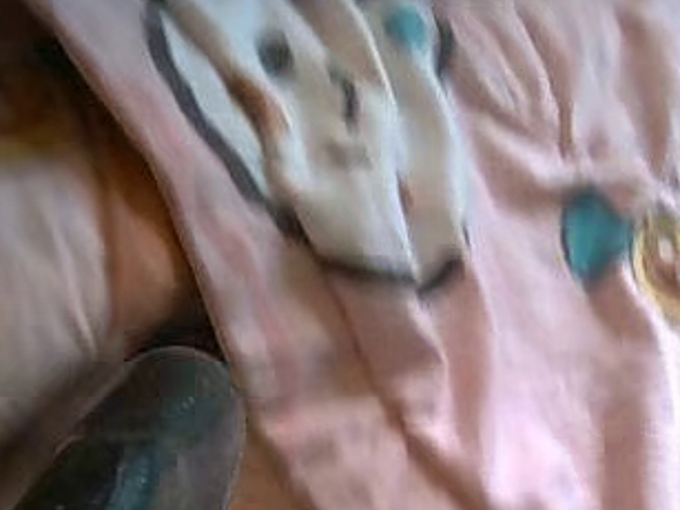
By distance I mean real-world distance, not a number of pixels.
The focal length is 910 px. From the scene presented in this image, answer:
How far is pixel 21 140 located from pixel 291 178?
0.10 metres

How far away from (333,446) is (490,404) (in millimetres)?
68

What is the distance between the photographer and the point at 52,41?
14.22 inches

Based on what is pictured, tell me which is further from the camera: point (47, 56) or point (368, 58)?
point (368, 58)

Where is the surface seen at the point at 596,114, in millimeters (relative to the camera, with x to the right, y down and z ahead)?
(139, -76, 484)

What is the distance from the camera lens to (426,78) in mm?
428

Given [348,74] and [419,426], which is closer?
[419,426]

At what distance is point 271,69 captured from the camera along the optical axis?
0.37 metres

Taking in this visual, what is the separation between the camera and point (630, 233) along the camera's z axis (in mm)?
436

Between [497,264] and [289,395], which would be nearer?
[289,395]

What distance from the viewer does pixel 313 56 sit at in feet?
1.28

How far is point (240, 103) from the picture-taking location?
1.159 ft

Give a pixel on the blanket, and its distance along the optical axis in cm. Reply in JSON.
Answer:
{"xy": [541, 273], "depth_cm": 41.2}

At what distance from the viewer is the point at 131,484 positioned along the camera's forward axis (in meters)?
0.07

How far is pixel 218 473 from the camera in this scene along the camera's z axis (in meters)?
0.09

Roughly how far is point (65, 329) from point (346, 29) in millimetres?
200

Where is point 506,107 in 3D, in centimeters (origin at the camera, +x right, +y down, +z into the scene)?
(8.5, -7.5, 46.1)

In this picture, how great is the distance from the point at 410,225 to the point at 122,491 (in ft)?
1.02
